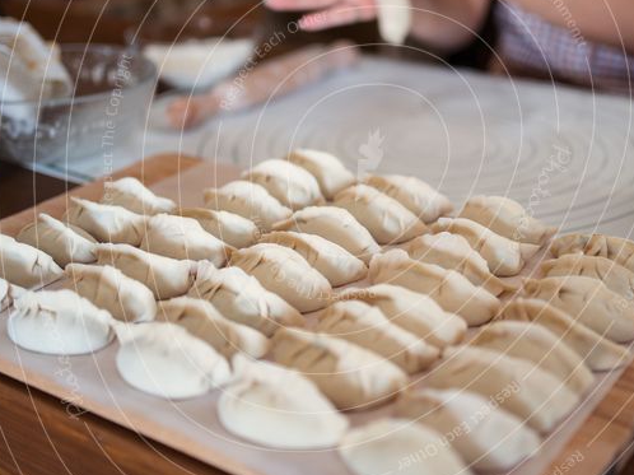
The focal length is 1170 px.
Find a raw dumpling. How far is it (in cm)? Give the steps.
Position in the image: (507, 385)
Endpoints: (441, 361), (572, 409)
Size in pixels = √((572 − 441)² + (409 − 361)²) = 140 px
Actual size ≈ 8.2 cm
Distance = focal length × actual size ÷ size in pixels = 1170 × 8.2 ÷ 140 = 68.5 cm
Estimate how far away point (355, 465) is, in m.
0.650
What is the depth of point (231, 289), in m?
0.774
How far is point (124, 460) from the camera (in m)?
0.686
